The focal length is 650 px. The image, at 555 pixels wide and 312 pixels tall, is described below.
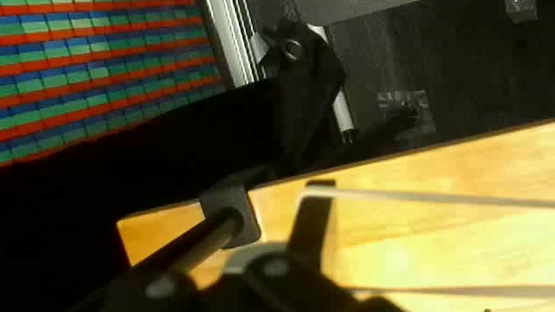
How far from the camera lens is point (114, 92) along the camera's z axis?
1143mm

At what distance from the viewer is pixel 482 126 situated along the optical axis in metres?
1.375

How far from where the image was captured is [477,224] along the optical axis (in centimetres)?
51.3

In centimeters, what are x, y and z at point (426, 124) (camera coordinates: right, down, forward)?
(33.6, -7.0, 142.7)

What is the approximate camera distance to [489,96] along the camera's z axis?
53.26 inches

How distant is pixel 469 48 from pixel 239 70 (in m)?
0.528

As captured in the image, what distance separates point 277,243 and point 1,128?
20.04 inches

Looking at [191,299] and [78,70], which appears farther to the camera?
[78,70]

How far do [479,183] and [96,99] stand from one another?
2.474 feet

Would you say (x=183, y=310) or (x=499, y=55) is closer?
(x=183, y=310)

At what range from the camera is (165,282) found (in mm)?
114

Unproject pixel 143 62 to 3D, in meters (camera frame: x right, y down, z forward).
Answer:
(-0.240, -0.173, 1.232)

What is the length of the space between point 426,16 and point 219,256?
922 mm

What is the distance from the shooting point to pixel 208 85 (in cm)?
141.5

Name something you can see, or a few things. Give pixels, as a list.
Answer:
- pale rubber band (483,200)

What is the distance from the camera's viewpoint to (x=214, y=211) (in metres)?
0.602

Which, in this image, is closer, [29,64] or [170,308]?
[170,308]

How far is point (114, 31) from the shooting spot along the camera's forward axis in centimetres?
118.1
